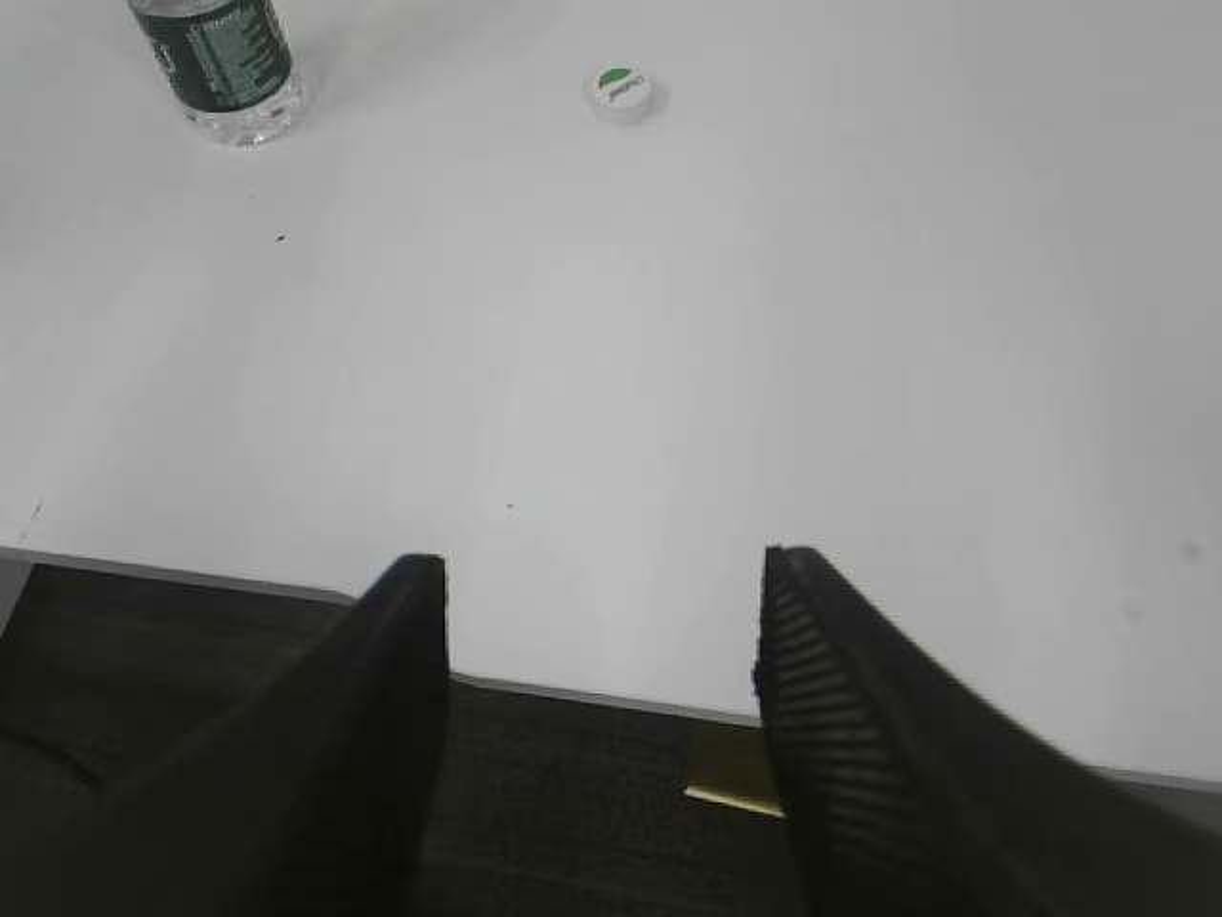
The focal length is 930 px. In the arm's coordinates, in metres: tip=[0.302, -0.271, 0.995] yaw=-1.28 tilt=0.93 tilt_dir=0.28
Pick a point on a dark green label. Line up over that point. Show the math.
Dark green label: at (226, 58)
Going straight down, the gripper lands at: (589, 824)
Gap right in the image ≈ -0.164 m
Gap up in the image ≈ 0.324 m
Image right, in the arm's axes = (cos(yaw), sin(yaw)) = (cos(-1.28), sin(-1.28)) = (0.287, -0.958)
Image up, in the arm's axes = (-sin(yaw), cos(yaw)) = (0.958, 0.287)
Move = gap right × image right + gap up × image up = -0.164 × (0.287, -0.958) + 0.324 × (0.958, 0.287) = (0.263, 0.250) m
Goal = tip + move = (0.302, -0.271) + (0.263, 0.250) = (0.565, -0.021) m
Distance to move = √(0.263² + 0.250²) = 0.363 m
Lined up before the move (within 0.02 m)? 0.363 ≥ 0.02, so no
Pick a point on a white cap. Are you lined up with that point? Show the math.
White cap: at (617, 94)
Going straight down, the gripper lands at: (589, 824)
Gap right in the image ≈ 0.017 m
Gap up in the image ≈ 0.348 m
Image right, in the arm's axes = (cos(yaw), sin(yaw)) = (cos(-1.28), sin(-1.28)) = (0.287, -0.958)
Image up, in the arm's axes = (-sin(yaw), cos(yaw)) = (0.958, 0.287)
Move = gap right × image right + gap up × image up = 0.017 × (0.287, -0.958) + 0.348 × (0.958, 0.287) = (0.338, 0.084) m
Goal = tip + move = (0.302, -0.271) + (0.338, 0.084) = (0.640, -0.187) m
Distance to move = √(0.338² + 0.084²) = 0.348 m
Lined up (within 0.02 m)? 0.348 ≥ 0.02, so no
